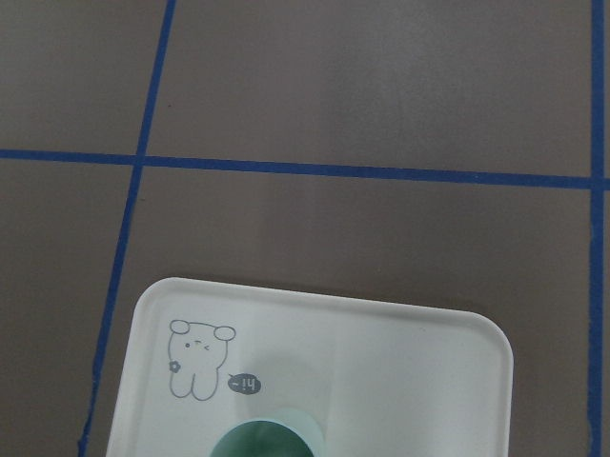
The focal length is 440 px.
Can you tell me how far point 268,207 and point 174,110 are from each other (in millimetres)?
138

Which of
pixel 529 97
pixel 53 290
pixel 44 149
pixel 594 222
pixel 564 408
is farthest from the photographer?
pixel 44 149

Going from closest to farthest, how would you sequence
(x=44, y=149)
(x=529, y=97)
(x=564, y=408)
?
1. (x=564, y=408)
2. (x=529, y=97)
3. (x=44, y=149)

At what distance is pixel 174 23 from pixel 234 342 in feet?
1.062

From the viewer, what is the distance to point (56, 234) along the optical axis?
0.425 meters

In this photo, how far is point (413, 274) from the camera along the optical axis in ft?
1.199

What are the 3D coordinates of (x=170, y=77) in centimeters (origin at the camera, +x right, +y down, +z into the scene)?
(-13.4, -14.9, 43.7)

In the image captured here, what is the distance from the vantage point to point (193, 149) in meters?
0.419

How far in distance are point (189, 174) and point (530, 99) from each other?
310 mm

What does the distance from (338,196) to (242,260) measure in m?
0.102

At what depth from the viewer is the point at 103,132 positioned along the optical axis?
17.24 inches

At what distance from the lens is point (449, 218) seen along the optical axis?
0.369 meters

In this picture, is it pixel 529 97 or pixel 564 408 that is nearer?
pixel 564 408

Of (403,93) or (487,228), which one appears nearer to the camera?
(487,228)

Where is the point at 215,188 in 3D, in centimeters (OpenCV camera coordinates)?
(-8.3, -3.6, 40.8)

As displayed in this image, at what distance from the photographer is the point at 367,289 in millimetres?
369

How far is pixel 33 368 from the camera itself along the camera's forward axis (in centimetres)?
40.3

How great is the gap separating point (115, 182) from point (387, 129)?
262 millimetres

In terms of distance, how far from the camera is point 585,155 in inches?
14.18

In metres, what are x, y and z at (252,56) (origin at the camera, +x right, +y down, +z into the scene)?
(-0.052, -0.166, 0.427)

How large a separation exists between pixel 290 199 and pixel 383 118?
0.111 m

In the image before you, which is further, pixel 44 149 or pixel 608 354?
pixel 44 149

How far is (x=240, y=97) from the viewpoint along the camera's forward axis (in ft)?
1.381
